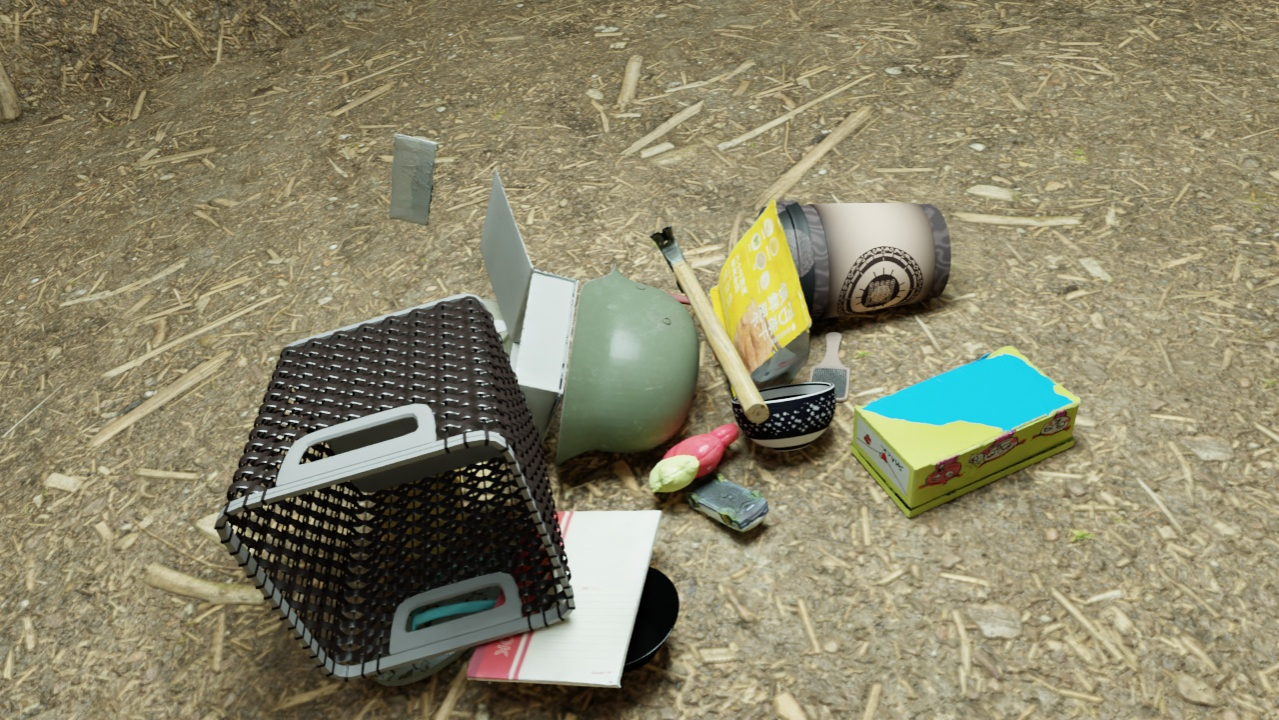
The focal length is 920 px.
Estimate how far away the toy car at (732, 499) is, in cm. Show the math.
Endpoints: (692, 485), (763, 521)
Physical span: about 8.8 cm
Span in the image = sqrt((763 - 692)^2 + (521 - 485)^2) = 80 px
Distance from the camera = focal length * physical span / span in the image = 920 * 8.8 / 80 = 101.2 cm
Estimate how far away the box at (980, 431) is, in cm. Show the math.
Endpoints: (867, 471), (1062, 386)
Physical span: about 23.8 cm
Span in the image = sqrt((1062 - 867)^2 + (471 - 386)^2) = 213 px
Distance from the camera = focal length * physical span / span in the image = 920 * 23.8 / 213 = 102.8 cm
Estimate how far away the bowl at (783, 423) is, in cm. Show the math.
Endpoints: (736, 420), (836, 403)
Physical span: about 11.9 cm
Span in the image = sqrt((836 - 736)^2 + (420 - 403)^2) = 101 px
Distance from the camera = focal length * physical span / span in the image = 920 * 11.9 / 101 = 108.4 cm
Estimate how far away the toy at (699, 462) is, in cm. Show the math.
Endpoints: (648, 484), (739, 431)
Physical span: about 12.0 cm
Span in the image = sqrt((739 - 648)^2 + (484 - 431)^2) = 105 px
Distance from the camera = focal length * physical span / span in the image = 920 * 12.0 / 105 = 105.1 cm
